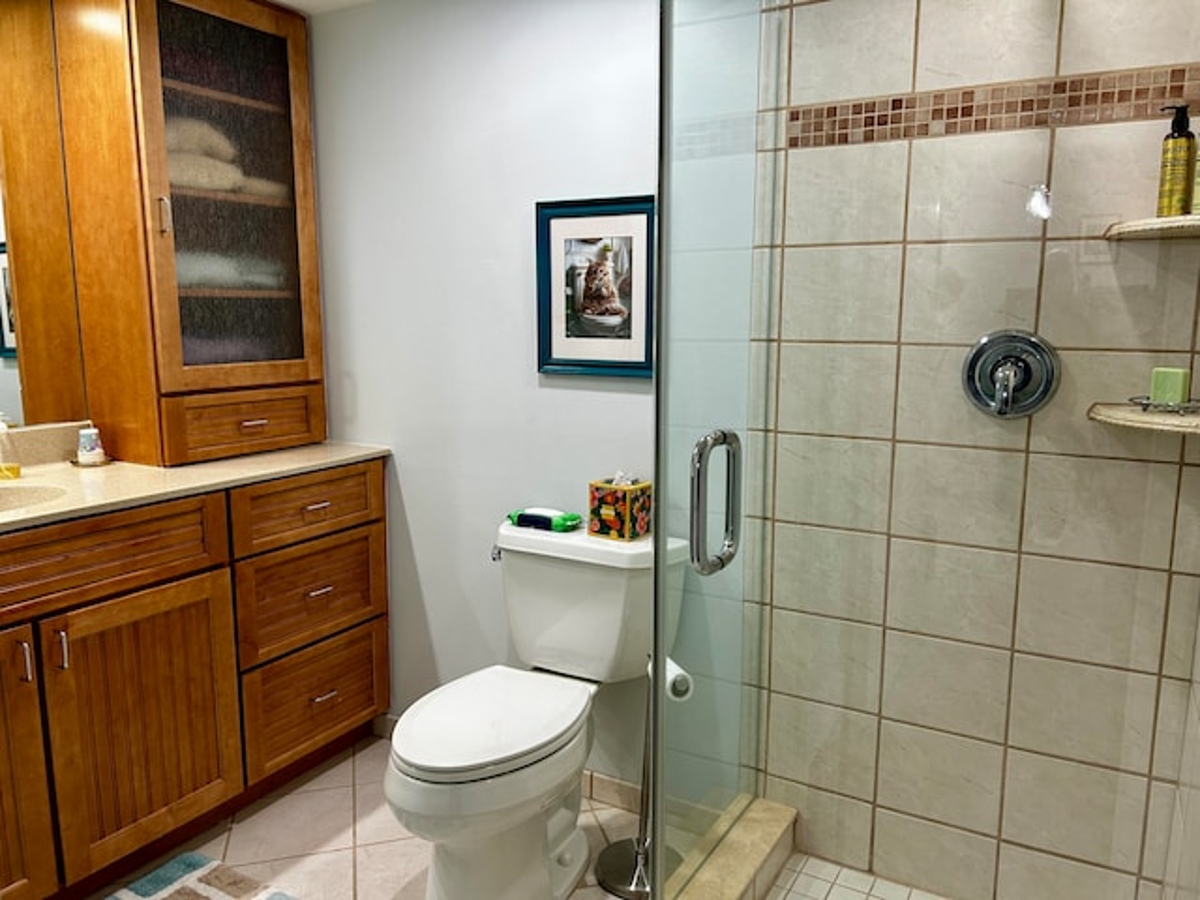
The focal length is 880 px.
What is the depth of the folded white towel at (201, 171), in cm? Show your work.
Opposite edges: (167, 167), (244, 179)
Physical span ≈ 20.1 cm
Span in the image = sqrt((244 - 167)^2 + (179 - 167)^2) = 78 px
Depth = focal length * physical span / span in the image = 880 * 20.1 / 78 = 226.8 cm
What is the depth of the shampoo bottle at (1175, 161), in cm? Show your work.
Opposite edges: (1182, 104), (1174, 216)
Physical span ≈ 18.2 cm
Span in the image = sqrt((1182 - 1174)^2 + (216 - 104)^2) = 112 px
Depth = focal length * physical span / span in the image = 880 * 18.2 / 112 = 143.0 cm
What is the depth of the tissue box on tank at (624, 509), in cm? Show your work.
Opposite edges: (588, 509), (652, 509)
Physical span ≈ 14.8 cm
Span in the image = 652 - 588 = 64 px
Depth = focal length * physical span / span in the image = 880 * 14.8 / 64 = 203.5 cm
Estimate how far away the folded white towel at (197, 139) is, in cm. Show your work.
Opposite edges: (165, 136), (237, 150)
Physical span ≈ 18.8 cm
Span in the image = sqrt((237 - 165)^2 + (150 - 136)^2) = 73 px
Depth = focal length * physical span / span in the image = 880 * 18.8 / 73 = 226.6 cm
